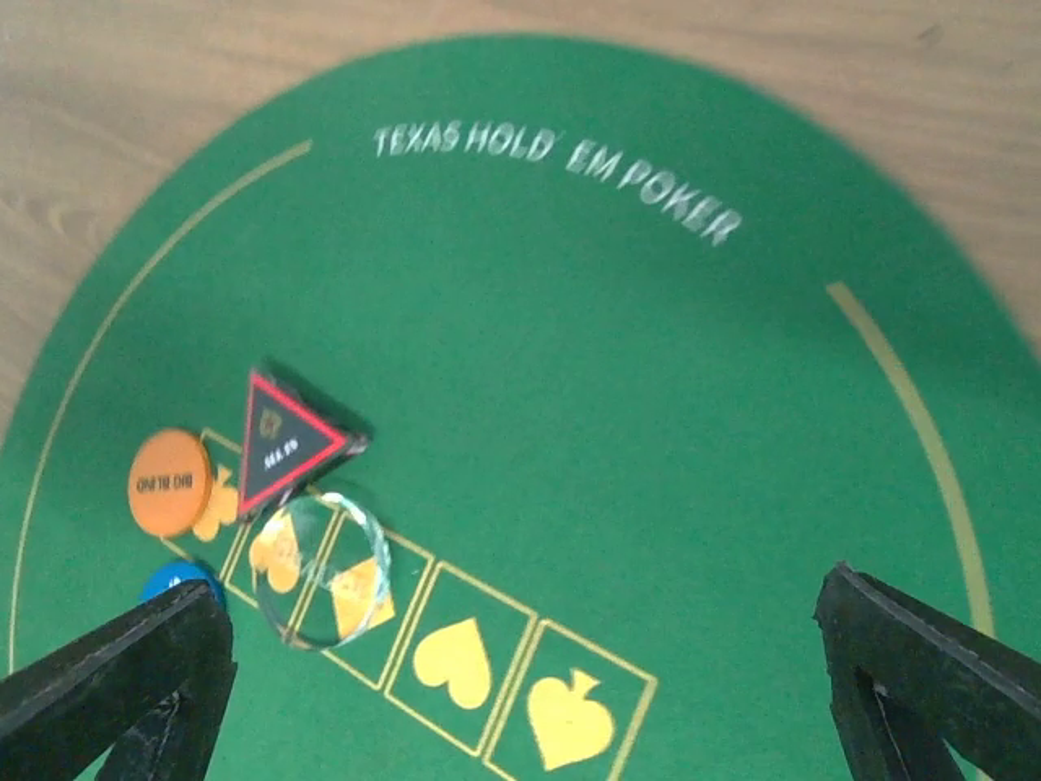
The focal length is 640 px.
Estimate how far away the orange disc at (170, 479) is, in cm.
29.4
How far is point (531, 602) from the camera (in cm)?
22.7
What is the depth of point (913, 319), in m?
0.20
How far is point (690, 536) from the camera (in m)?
0.21
